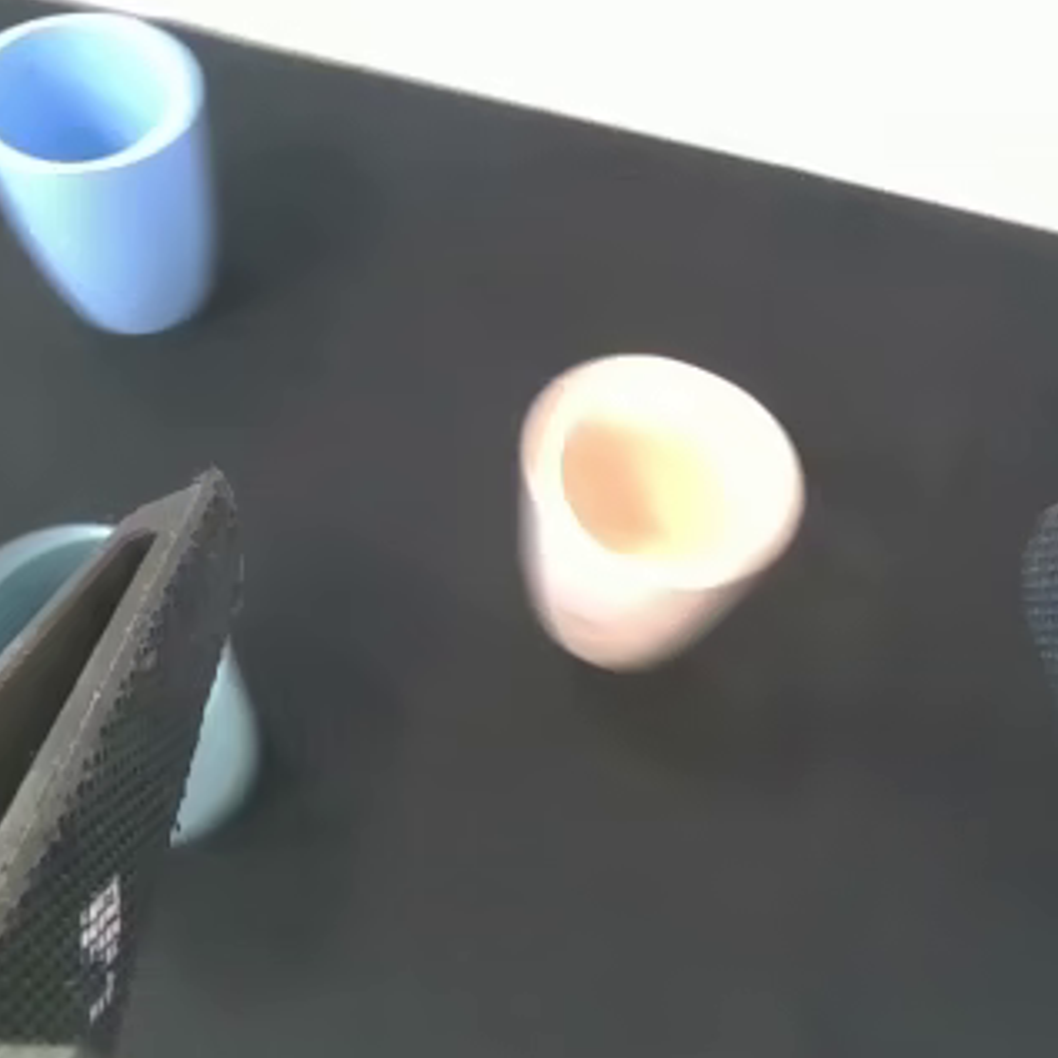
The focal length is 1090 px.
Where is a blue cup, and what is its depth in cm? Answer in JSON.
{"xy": [85, 168], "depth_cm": 35.5}
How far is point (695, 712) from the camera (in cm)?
40.5
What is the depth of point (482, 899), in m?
0.366
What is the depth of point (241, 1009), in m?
0.343
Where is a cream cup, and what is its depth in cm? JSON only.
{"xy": [659, 498], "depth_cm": 38.6}
